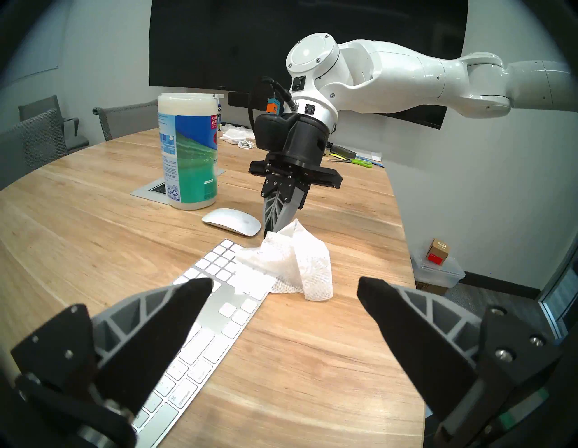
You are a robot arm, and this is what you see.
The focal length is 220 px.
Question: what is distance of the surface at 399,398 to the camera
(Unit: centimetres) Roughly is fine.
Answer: approximately 19 centimetres

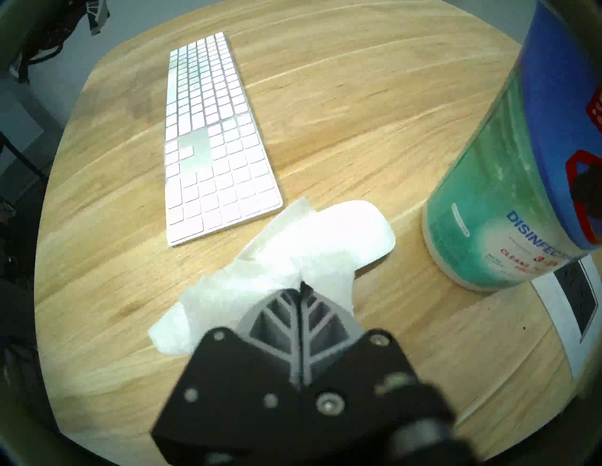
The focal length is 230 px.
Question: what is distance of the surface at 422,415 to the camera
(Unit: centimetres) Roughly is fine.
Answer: approximately 4 centimetres

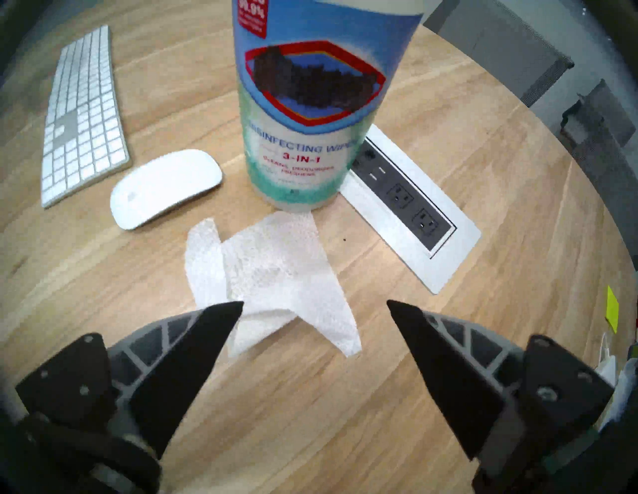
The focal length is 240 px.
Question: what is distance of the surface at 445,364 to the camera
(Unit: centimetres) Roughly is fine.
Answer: approximately 7 centimetres

